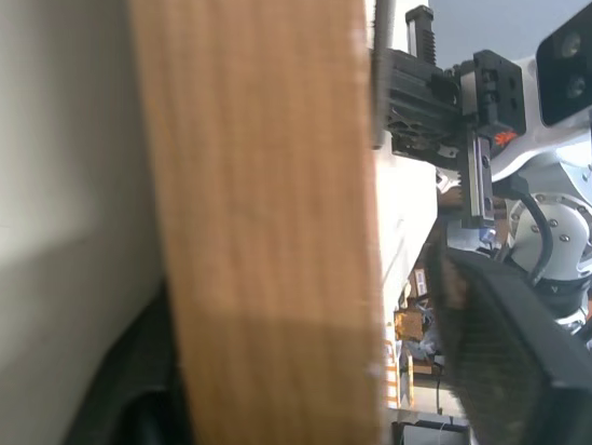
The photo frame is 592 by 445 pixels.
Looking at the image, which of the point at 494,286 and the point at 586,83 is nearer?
the point at 494,286

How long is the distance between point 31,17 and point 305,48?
4.3cm

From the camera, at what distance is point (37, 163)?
6.4 cm

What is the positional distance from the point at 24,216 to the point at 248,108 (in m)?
0.038

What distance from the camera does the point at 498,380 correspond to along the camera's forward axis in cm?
6.7

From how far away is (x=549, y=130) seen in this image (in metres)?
0.189

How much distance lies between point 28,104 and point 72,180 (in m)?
0.013

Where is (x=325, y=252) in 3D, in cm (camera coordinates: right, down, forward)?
(0.4, 0.4, 5.7)

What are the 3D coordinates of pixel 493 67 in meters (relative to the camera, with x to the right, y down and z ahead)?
(0.087, -0.069, 0.188)

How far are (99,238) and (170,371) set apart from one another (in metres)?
0.025

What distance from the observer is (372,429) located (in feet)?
0.196

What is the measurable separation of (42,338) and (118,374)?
0.043 feet

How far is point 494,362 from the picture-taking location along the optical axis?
0.222ft

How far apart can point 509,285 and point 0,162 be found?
8.2 cm

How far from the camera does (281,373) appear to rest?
0.058 meters

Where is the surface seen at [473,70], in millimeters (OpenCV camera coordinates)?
(79, -68, 189)

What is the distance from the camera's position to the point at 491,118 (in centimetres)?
18.6

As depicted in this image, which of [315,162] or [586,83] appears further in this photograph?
[586,83]

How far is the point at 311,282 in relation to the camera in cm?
5.7

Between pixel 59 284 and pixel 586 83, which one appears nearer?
pixel 59 284

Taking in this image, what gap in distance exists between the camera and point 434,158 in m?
0.222
